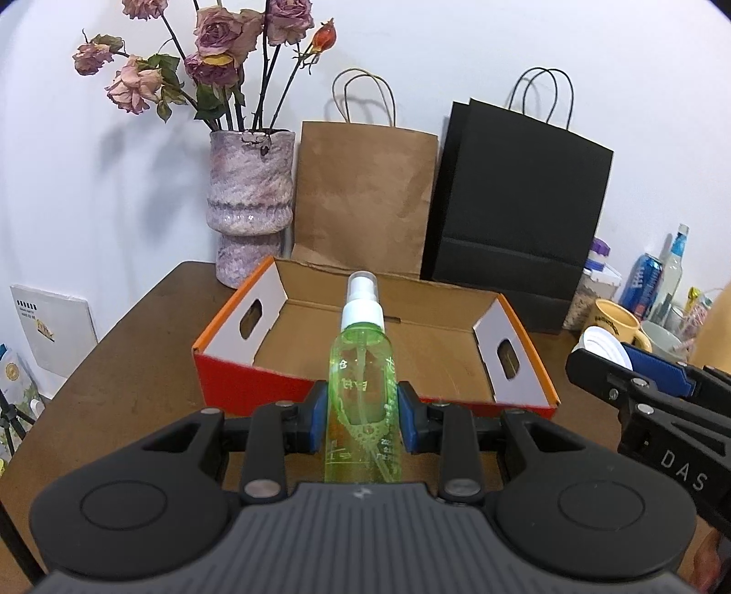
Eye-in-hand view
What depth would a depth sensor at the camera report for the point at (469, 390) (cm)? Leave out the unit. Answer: 38.4
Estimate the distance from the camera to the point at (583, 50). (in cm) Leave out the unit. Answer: 38.9
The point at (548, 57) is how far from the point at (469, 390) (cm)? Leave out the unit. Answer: 56.6
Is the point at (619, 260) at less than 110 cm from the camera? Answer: Yes
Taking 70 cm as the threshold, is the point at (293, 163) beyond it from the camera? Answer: No
